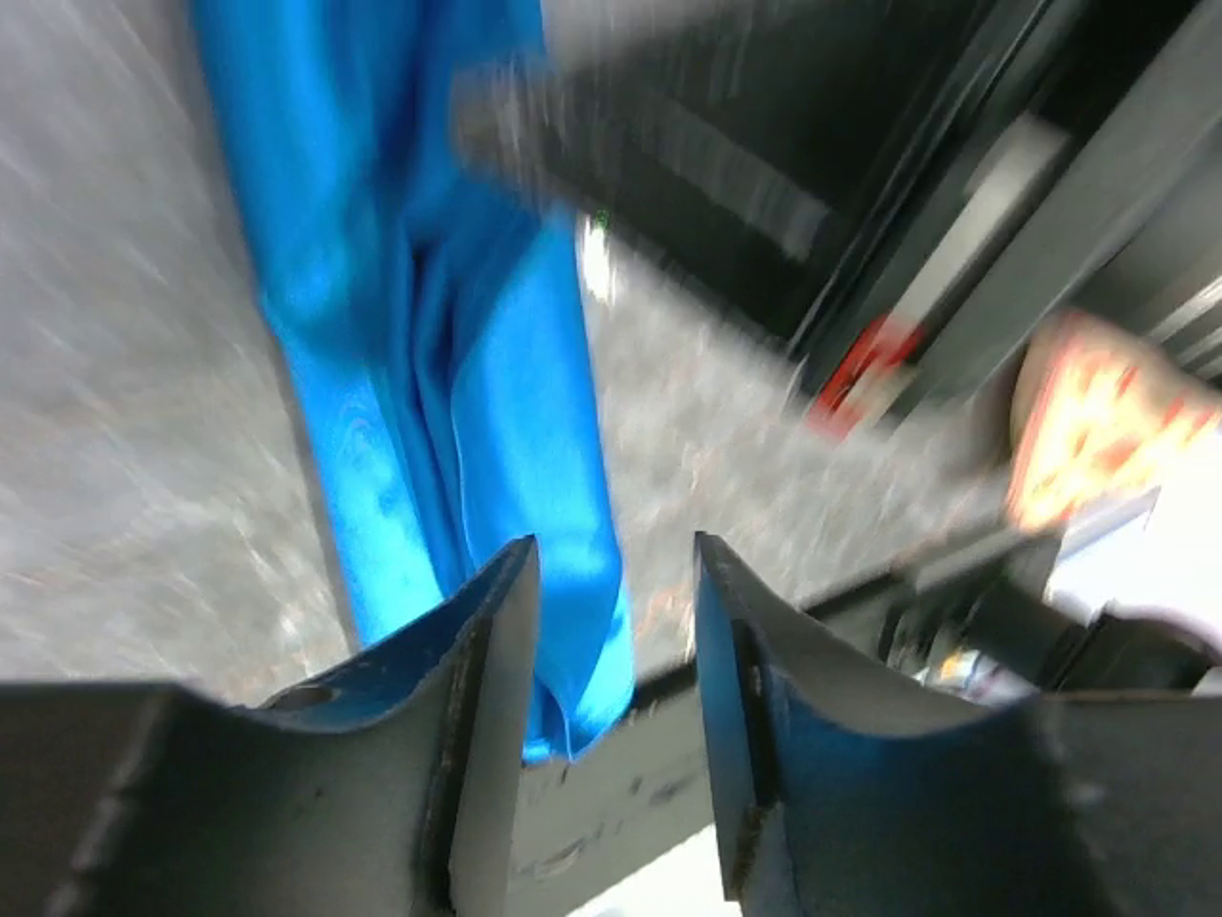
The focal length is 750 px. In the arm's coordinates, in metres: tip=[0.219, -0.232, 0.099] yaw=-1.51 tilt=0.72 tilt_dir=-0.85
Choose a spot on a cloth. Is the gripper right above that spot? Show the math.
Cloth: at (422, 300)
Spot straight below the gripper: (456, 428)
Offset right in the picture ≈ -0.004 m
Offset up in the picture ≈ 0.035 m
Picture right, in the arm's axes = (cos(yaw), sin(yaw)) = (cos(-1.51), sin(-1.51)) = (0.061, -0.998)
Picture up, in the arm's axes = (-sin(yaw), cos(yaw)) = (0.998, 0.061)
Move = offset right · picture right + offset up · picture up = -0.004 · (0.061, -0.998) + 0.035 · (0.998, 0.061) = (0.035, 0.006) m
Target = tip + move = (0.219, -0.232) + (0.035, 0.006) = (0.254, -0.226) m
Length of the move = √(0.035² + 0.006²) = 0.036 m
Lined up (within 0.02 m)? 0.036 ≥ 0.02, so no
